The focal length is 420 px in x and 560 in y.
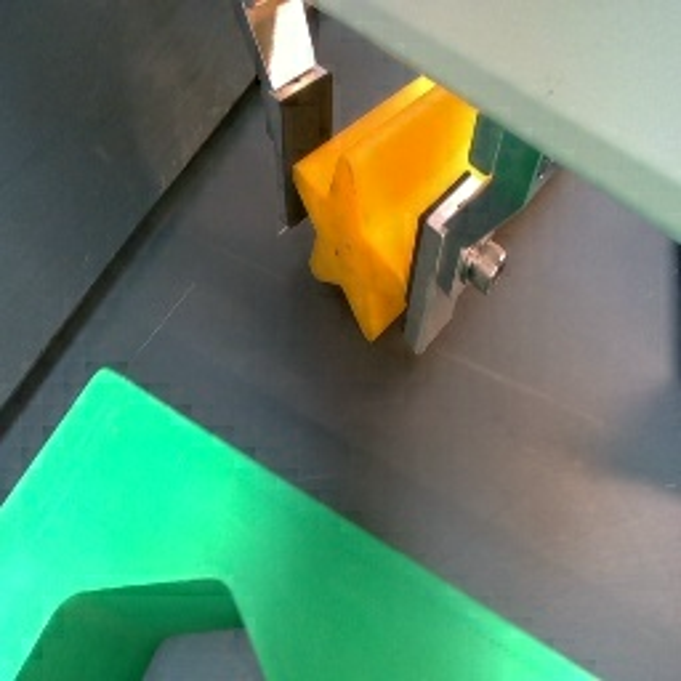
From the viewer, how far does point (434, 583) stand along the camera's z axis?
7.3cm

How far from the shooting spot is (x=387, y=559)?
0.244 ft

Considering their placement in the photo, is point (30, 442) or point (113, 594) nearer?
point (113, 594)

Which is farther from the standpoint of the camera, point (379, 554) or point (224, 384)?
point (224, 384)

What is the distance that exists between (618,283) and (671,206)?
0.136 m

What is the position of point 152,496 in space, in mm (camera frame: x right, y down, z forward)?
(-34, 22, 79)

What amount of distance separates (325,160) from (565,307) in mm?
102

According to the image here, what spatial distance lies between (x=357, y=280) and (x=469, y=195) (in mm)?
41

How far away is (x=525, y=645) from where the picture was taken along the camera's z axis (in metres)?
0.069

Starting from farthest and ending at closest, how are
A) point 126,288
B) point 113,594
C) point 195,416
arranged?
1. point 126,288
2. point 195,416
3. point 113,594

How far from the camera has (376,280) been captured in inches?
5.19

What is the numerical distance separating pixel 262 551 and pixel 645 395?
14.4cm

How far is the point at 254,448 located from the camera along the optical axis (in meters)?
0.137

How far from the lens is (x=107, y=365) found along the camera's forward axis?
14.9 cm

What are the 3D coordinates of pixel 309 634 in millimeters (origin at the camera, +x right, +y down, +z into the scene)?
(-4, 37, 70)

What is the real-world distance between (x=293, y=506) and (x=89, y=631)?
0.144 feet

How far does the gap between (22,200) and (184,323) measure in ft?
0.202

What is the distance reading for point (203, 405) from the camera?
14.3 centimetres

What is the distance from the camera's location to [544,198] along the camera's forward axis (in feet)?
0.622

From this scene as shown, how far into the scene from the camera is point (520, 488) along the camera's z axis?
0.132 m

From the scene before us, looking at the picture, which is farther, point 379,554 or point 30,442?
point 30,442

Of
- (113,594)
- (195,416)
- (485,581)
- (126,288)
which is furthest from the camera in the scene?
(126,288)

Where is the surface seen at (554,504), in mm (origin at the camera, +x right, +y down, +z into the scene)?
(70, 38, 130)
